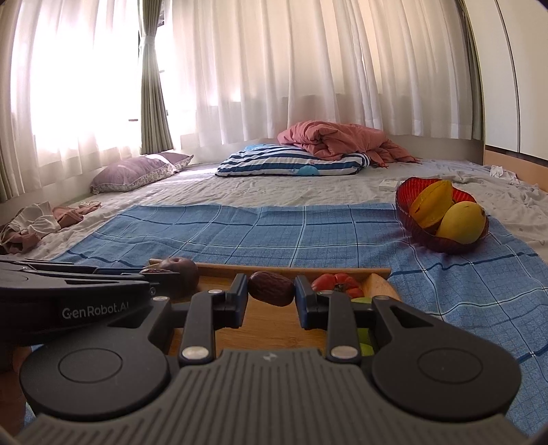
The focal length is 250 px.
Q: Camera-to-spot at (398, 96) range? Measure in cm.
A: about 135.5 cm
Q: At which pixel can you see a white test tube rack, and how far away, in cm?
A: I don't see any white test tube rack in this image.
